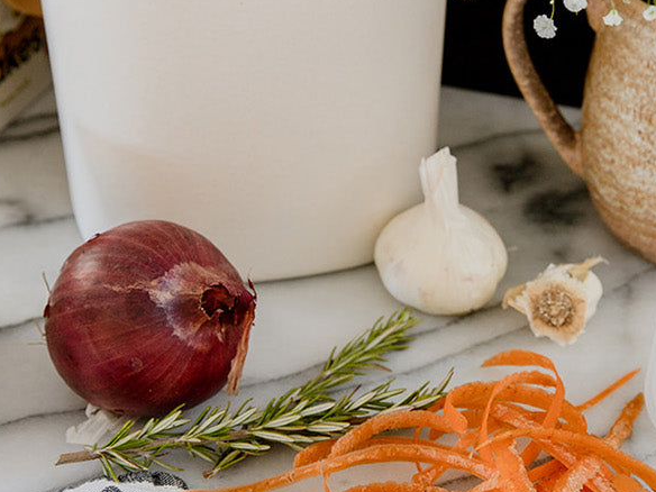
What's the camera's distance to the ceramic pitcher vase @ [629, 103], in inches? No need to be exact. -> 35
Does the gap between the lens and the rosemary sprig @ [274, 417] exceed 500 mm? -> Yes.
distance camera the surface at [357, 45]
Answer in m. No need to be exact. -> 0.87
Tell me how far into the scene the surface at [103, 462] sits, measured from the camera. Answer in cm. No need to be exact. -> 81
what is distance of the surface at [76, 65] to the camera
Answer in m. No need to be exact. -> 0.86
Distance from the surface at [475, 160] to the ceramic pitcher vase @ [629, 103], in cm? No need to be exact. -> 14
